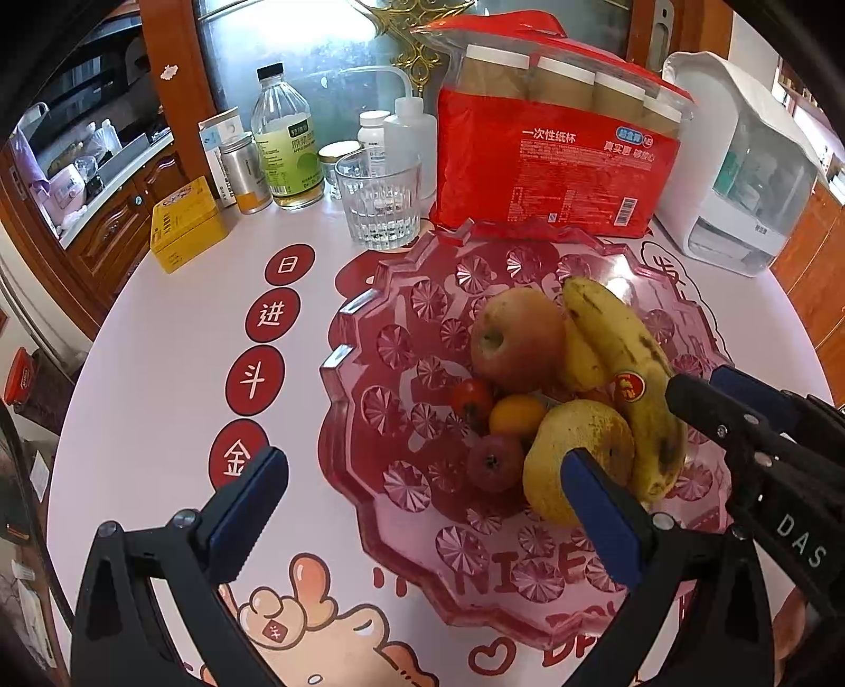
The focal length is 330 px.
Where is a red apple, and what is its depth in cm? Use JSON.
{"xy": [517, 330], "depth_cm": 18.0}
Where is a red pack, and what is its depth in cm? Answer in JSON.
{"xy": [517, 156], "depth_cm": 23.8}
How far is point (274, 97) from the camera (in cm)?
24.9
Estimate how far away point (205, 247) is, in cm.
33.4
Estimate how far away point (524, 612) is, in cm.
10.1
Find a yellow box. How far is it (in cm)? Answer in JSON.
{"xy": [189, 225], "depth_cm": 30.1}
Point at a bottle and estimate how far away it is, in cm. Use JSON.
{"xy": [283, 127], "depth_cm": 27.3}
